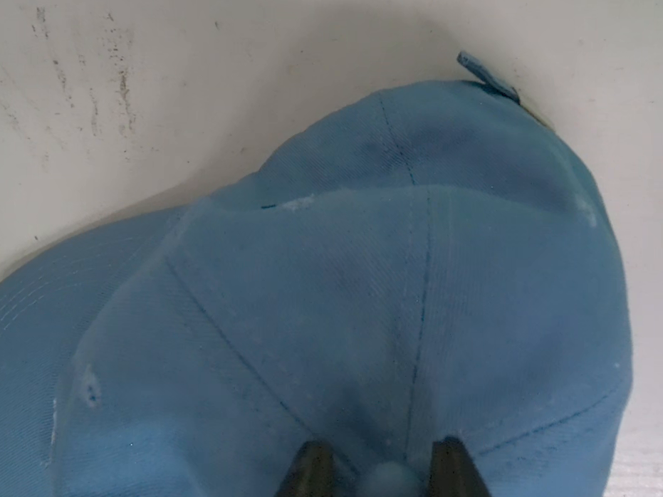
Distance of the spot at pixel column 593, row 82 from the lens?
18 cm or so.
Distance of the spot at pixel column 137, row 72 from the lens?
22 cm or so.
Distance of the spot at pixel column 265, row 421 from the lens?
11 cm or so.
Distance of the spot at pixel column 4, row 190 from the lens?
24 cm or so.
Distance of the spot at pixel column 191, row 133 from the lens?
22 cm or so.
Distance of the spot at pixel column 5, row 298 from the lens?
25 cm or so.
